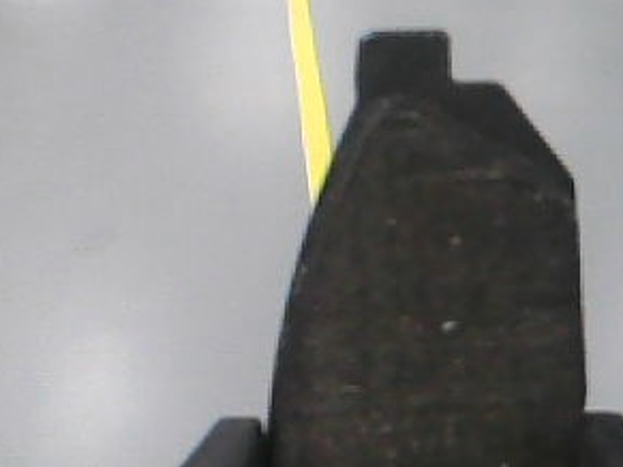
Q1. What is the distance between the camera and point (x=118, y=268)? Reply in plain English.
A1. The z-distance from the camera to point (x=118, y=268) is 1844 mm.

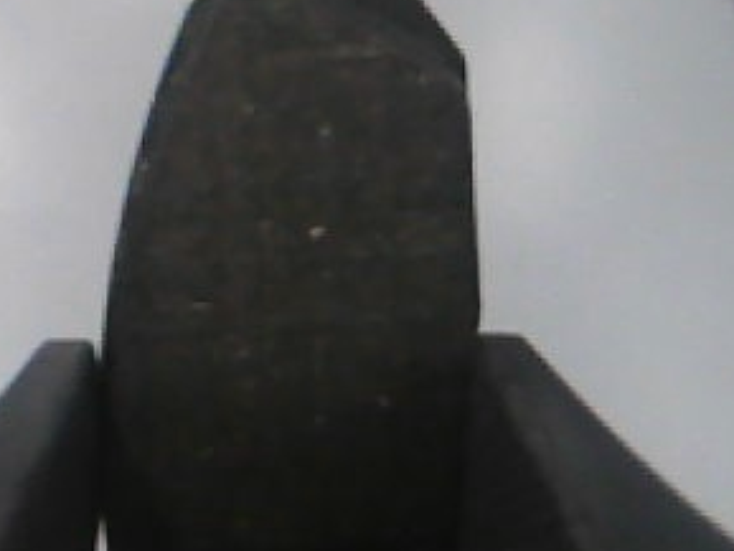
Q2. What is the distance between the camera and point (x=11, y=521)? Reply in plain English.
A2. The z-distance from the camera to point (x=11, y=521) is 96 mm.

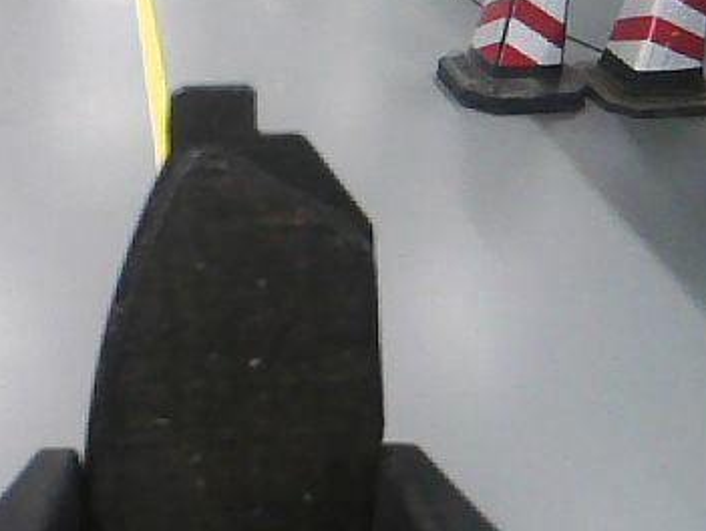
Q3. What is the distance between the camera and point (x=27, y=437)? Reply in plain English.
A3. The z-distance from the camera to point (x=27, y=437) is 1505 mm.

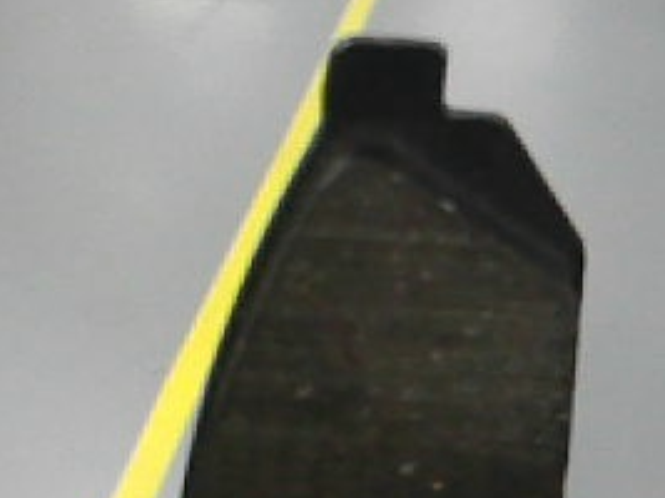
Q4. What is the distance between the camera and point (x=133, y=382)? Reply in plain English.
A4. The z-distance from the camera to point (x=133, y=382) is 1757 mm.

